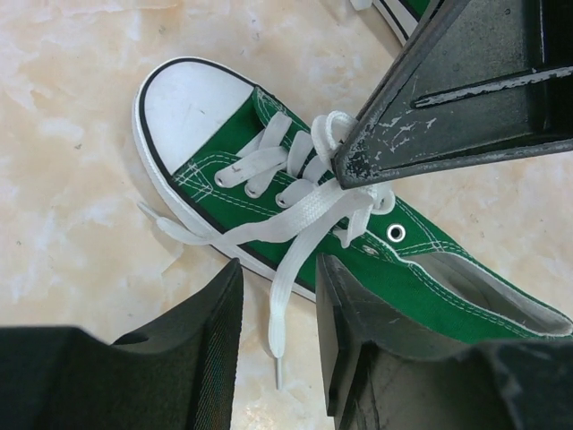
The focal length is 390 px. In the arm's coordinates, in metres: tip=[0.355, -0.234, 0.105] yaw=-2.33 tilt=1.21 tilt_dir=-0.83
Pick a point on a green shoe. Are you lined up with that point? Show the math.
Green shoe: at (413, 273)
Going straight down, the gripper lands at: (256, 295)
Error right in the picture ≈ 0.077 m
Error up in the picture ≈ 0.006 m
Picture right, in the arm's axes = (cos(yaw), sin(yaw)) = (cos(-2.33), sin(-2.33)) = (-0.688, -0.725)
Picture up, in the arm's axes = (-sin(yaw), cos(yaw)) = (0.725, -0.688)
Move = error right · picture right + error up · picture up = 0.077 · (-0.688, -0.725) + 0.006 · (0.725, -0.688) = (-0.049, -0.060) m
Target = tip + move = (0.355, -0.234) + (-0.049, -0.060) = (0.306, -0.294) m
Length of the move = √((-0.049)² + (-0.060)²) = 0.077 m
Lined up (within 0.02 m)? 0.077 ≥ 0.02, so no
